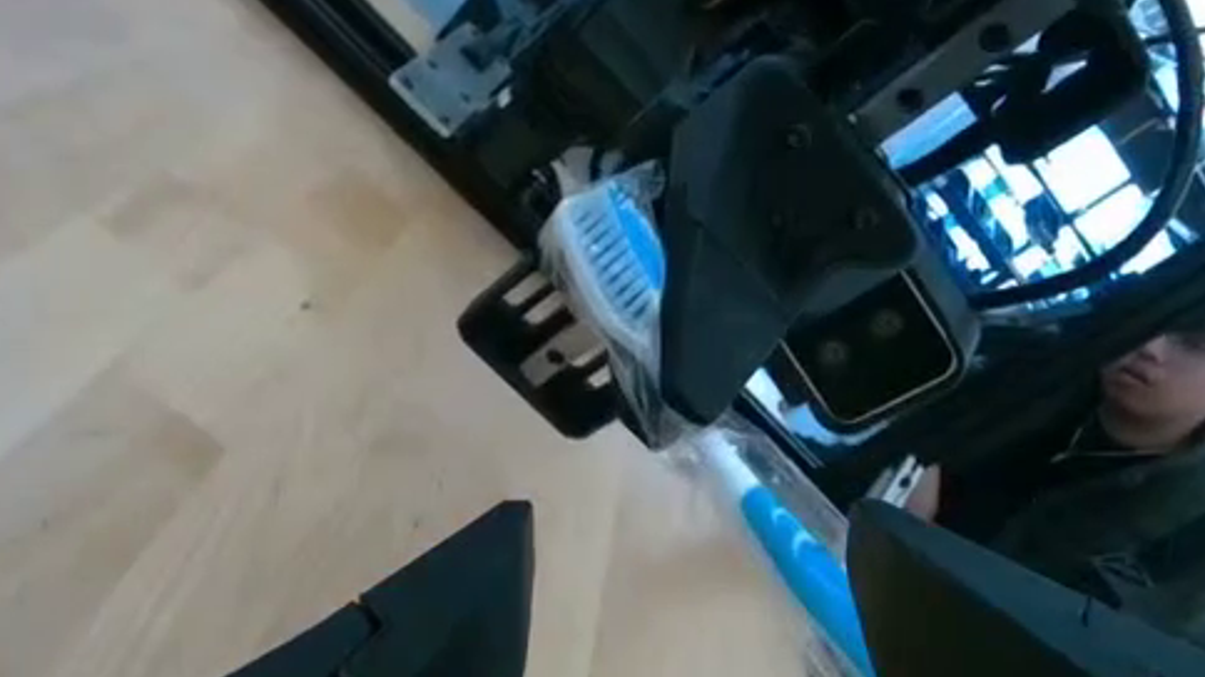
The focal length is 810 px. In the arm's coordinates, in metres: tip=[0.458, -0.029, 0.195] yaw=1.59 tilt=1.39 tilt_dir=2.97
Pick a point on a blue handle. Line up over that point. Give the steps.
Blue handle: at (795, 541)
Spot straight below the gripper: below the image
Error right in the image ≈ 0.028 m
Error up in the image ≈ 0.017 m
Image right, in the arm's axes = (cos(yaw), sin(yaw)) = (cos(1.59), sin(1.59)) = (-0.019, 1.000)
Image up, in the arm's axes = (-sin(yaw), cos(yaw)) = (-1.000, -0.019)
Move = error right · image right + error up · image up = 0.028 · (-0.019, 1.000) + 0.017 · (-1.000, -0.019) = (-0.018, 0.028) m
Target = tip + move = (0.458, -0.029) + (-0.018, 0.028) = (0.440, -0.001) m
Distance to move = √((-0.018)² + 0.028²) = 0.033 m
Lined up already (within 0.02 m)? 0.033 ≥ 0.02, so no
